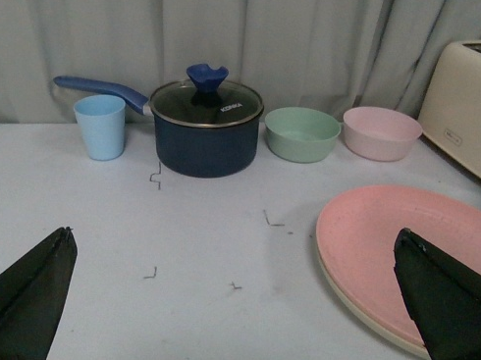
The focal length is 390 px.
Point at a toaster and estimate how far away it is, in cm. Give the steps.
Pixel: (460, 118)
Endpoints: (461, 42), (461, 165)
Span in pixels = 165 - 42 = 123 px
Real span ≈ 19.1 cm
Distance from the camera = focal length * real span / span in pixels = 390 * 19.1 / 123 = 60.6 cm
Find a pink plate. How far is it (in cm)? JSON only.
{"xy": [360, 224], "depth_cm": 47.1}
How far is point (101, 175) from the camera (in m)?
0.587
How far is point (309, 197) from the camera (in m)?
0.539
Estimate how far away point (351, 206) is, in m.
0.479
